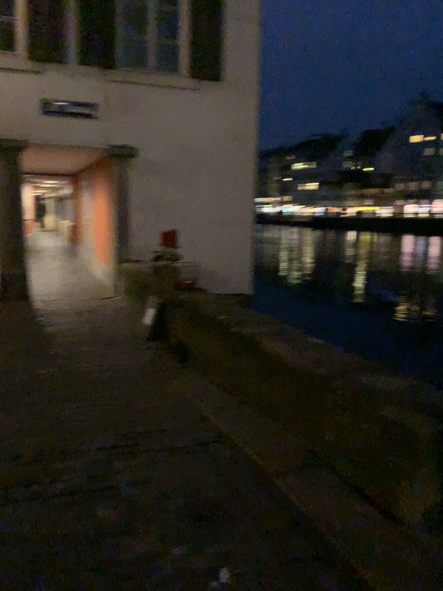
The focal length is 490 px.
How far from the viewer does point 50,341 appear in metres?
4.97

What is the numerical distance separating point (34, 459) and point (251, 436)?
49.1 inches

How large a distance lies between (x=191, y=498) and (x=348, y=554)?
784mm

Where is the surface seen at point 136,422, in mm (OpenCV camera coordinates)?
(-561, 886, 3238)

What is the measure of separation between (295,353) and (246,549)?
50.9 inches

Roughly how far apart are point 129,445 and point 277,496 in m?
0.96

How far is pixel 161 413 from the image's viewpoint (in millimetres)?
3410

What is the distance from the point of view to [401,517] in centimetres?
210

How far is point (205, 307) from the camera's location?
4.49 m

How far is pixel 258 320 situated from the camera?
382 centimetres

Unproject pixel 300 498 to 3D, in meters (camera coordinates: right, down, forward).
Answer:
(0.38, 1.00, 2.33)

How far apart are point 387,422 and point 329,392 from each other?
453mm

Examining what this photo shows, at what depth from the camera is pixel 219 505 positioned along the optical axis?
7.66 ft

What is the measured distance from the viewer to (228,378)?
12.8 ft

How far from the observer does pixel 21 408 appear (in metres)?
3.32

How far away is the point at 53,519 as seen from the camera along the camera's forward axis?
6.99ft

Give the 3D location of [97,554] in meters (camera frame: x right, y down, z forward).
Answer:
(-0.49, 1.05, 1.93)
